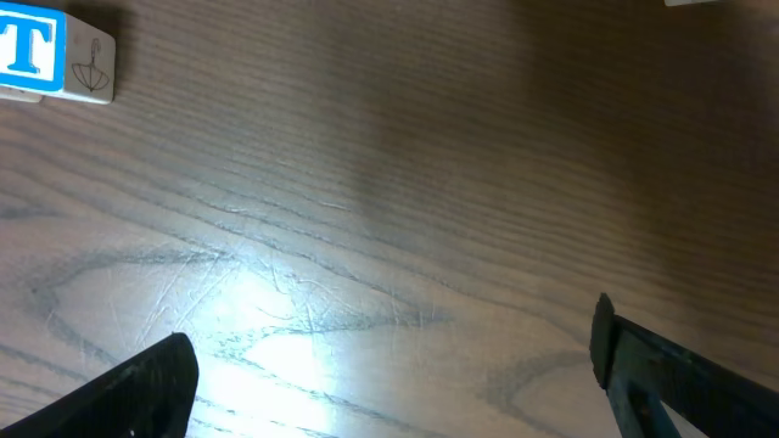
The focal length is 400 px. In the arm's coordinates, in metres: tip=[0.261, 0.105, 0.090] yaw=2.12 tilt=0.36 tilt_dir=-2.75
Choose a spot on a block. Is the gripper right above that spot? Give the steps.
Block: at (57, 52)
Going straight down, the gripper lands at: (374, 272)
Gap right in the picture ≈ -0.120 m
Gap up in the picture ≈ 0.091 m
Picture right, in the arm's axes = (cos(yaw), sin(yaw)) = (cos(2.12), sin(2.12)) = (-0.522, 0.853)
Picture up, in the arm's axes = (-sin(yaw), cos(yaw)) = (-0.853, -0.522)
Move = gap right * picture right + gap up * picture up = -0.120 * (-0.522, 0.853) + 0.091 * (-0.853, -0.522) = (-0.015, -0.150) m
Target = tip + move = (0.261, 0.105) + (-0.015, -0.150) = (0.246, -0.045) m
Distance to move = sqrt((-0.015)^2 + (-0.150)^2) = 0.151 m
Lined up (within 0.02 m)? 0.151 >= 0.02, so no
